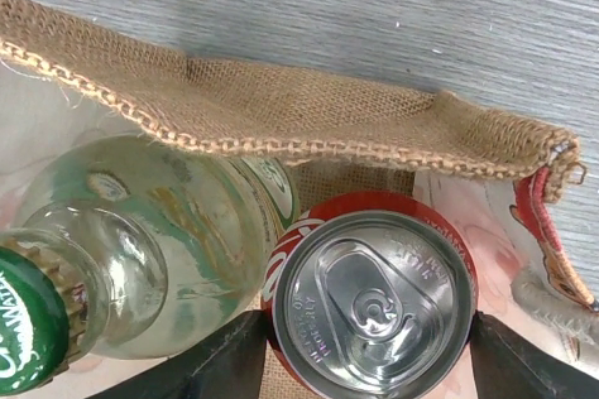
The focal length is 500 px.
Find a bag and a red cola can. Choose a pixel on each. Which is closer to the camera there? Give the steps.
Bag: at (535, 164), depth ≈ 8.8 cm
Red cola can: at (369, 296), depth ≈ 13.0 cm
Comparison: 8.8 < 13.0
Closer to the camera: bag
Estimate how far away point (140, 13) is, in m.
0.222
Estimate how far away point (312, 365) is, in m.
0.134
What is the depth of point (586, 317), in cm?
11.0
